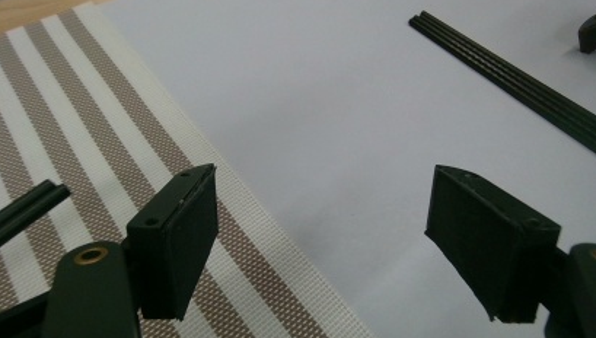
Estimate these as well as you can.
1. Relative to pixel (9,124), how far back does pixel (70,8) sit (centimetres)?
7.8 centimetres.
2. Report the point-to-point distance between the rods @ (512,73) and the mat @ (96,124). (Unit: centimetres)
25.8 centimetres.
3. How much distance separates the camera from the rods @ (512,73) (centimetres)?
20.5 centimetres.
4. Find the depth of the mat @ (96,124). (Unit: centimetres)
17.8 centimetres.
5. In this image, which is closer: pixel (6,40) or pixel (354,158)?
Pixel (354,158).
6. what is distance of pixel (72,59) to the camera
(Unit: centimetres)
20.5 centimetres.
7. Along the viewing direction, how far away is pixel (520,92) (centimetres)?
19.8 centimetres.
